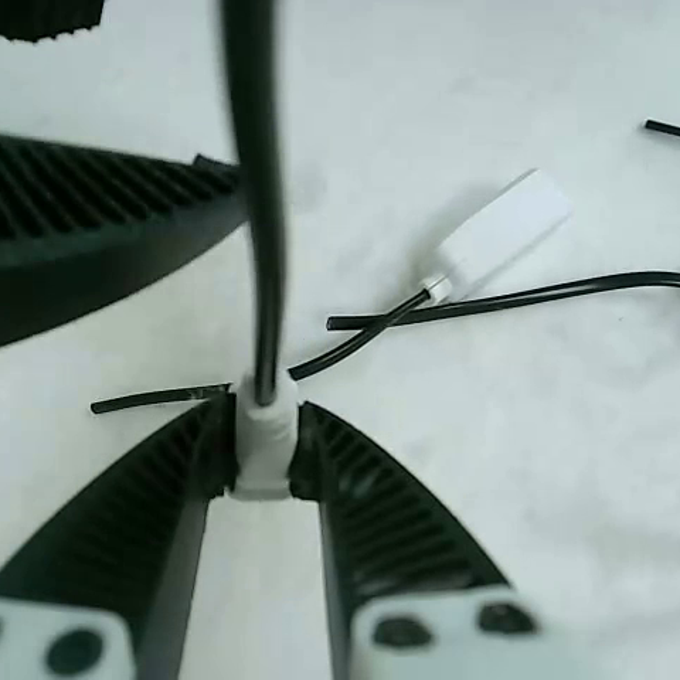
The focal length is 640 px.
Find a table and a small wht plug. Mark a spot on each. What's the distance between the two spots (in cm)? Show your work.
Table: at (565, 468), depth ≈ 20.8 cm
Small wht plug: at (264, 451), depth ≈ 12.7 cm
Difference across the image ≈ 9.8 cm
Depth difference = 20.8 − 12.7 = 8.1 cm
Distance = √(difference across the image² + depth difference²) = √(9.8² + 8.1²) = 12.7 cm
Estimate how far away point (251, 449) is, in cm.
12.8
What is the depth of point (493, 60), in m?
0.300
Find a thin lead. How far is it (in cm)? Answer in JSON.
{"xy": [374, 325], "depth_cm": 23.1}
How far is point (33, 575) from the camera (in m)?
0.085
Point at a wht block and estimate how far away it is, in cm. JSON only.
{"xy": [493, 225], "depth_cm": 23.3}
